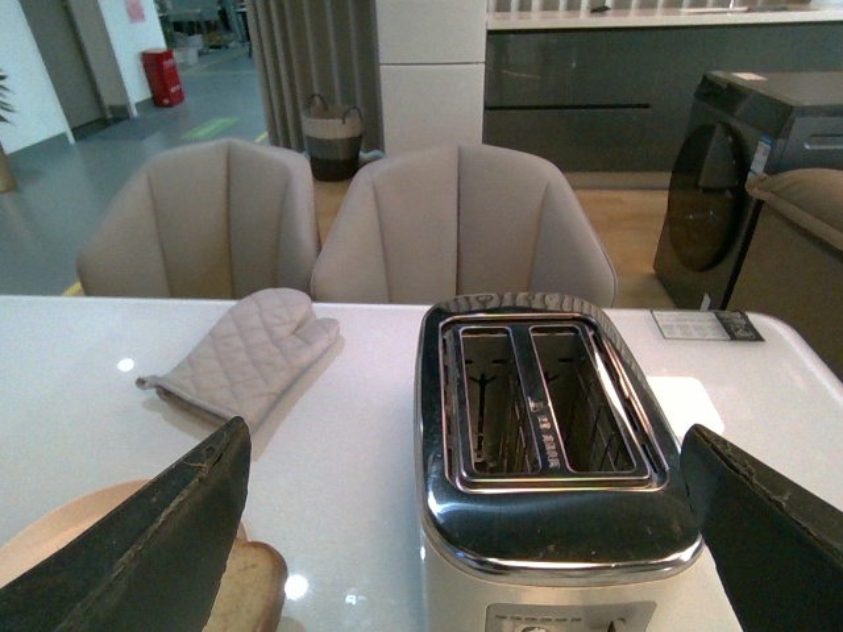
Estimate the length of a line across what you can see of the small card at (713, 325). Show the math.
Physical size ~ 13.5 cm
Endpoints: (657, 325), (752, 325)
Size in the image = 752 - 657 = 95 px
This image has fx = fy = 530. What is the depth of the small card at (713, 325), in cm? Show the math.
Distance from the camera = focal length * physical size / size in the image = 530 * 13.5 / 95 = 75.3 cm
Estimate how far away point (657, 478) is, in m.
0.281
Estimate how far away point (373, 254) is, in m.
0.901
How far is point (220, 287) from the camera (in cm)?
105.2
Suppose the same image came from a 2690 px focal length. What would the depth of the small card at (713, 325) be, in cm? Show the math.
Distance from the camera = focal length * physical size / size in the image = 2690 * 13.5 / 95 = 382.3 cm
